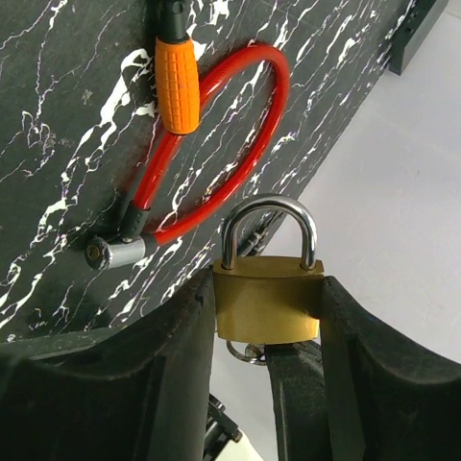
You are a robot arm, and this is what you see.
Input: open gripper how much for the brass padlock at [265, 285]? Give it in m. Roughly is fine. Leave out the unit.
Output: 0.04
